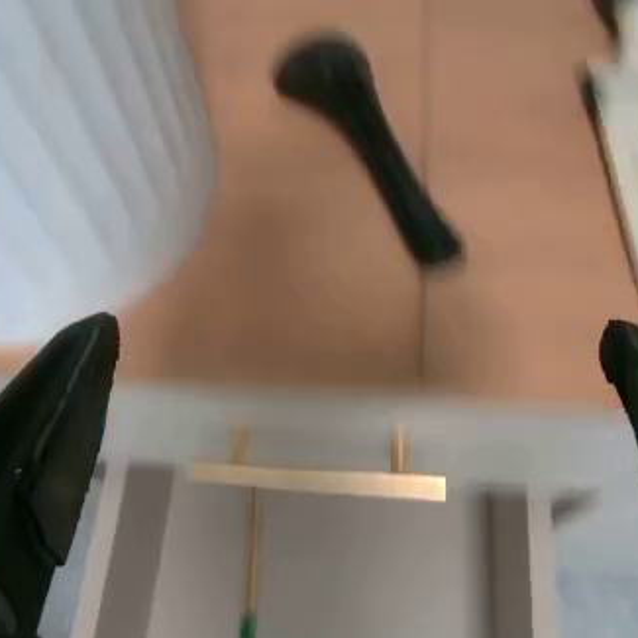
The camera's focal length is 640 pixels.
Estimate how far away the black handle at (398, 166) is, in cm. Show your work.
Real size ≈ 12.7 cm
Opposite edges: (298, 45), (458, 240)
Size in the image = √((458 - 298)² + (240 - 45)²) = 252 px
Depth = focal length · real size / size in the image = 640 · 12.7 / 252 = 32.3 cm
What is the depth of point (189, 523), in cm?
63.6
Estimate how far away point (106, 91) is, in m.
0.194
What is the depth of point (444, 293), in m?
0.296
